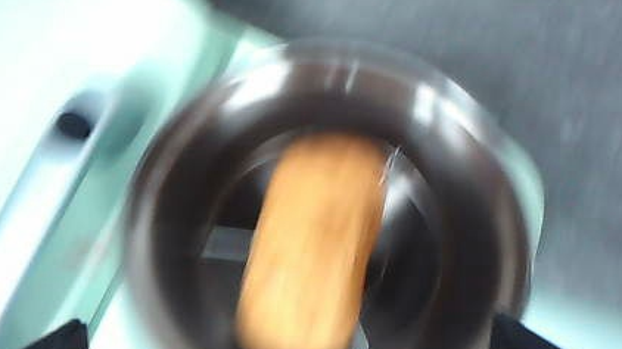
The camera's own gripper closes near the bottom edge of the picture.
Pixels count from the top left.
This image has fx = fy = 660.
Measured from the fingertips, the smooth oblong orange-brown potato located at [310, 251] is 122 mm away.
